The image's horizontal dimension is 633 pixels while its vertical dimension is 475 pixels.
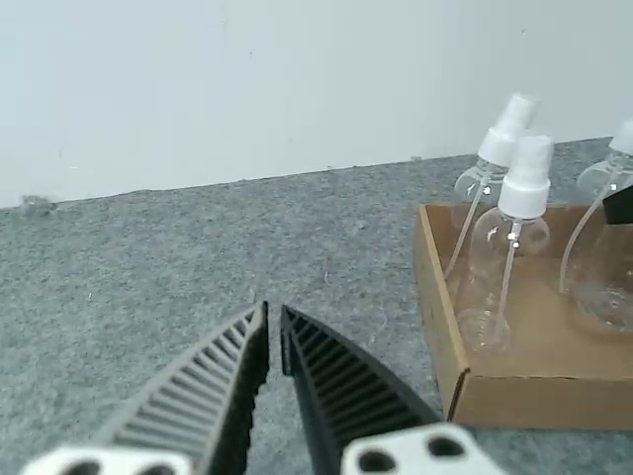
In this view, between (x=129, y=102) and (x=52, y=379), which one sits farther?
(x=129, y=102)

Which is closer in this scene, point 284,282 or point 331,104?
point 284,282

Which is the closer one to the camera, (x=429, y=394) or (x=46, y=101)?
(x=429, y=394)

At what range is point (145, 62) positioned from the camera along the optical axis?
40.4 centimetres

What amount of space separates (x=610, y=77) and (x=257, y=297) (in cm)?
45.5

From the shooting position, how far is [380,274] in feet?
1.174

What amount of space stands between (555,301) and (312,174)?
0.887ft

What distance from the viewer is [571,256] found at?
33.0cm

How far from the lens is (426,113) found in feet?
1.572

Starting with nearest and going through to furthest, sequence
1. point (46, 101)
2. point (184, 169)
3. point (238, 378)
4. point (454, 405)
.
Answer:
point (238, 378)
point (454, 405)
point (46, 101)
point (184, 169)

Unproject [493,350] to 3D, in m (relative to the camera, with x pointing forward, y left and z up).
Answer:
(0.293, -0.116, -0.073)

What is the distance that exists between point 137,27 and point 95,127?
10.5cm

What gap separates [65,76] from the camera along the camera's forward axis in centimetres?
40.0

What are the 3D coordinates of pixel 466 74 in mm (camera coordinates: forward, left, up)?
(461, -155, 169)

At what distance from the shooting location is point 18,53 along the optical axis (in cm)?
38.2

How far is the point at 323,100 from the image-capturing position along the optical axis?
0.452 meters

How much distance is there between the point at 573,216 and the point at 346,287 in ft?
0.579

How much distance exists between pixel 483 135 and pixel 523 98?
26.2 centimetres

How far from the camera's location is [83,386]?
28.4cm

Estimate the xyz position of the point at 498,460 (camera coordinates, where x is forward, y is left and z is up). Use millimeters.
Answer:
(239, -98, -118)

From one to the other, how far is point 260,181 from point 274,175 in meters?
0.017

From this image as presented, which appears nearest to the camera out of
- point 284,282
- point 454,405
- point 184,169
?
point 454,405

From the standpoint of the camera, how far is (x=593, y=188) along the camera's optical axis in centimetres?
29.5
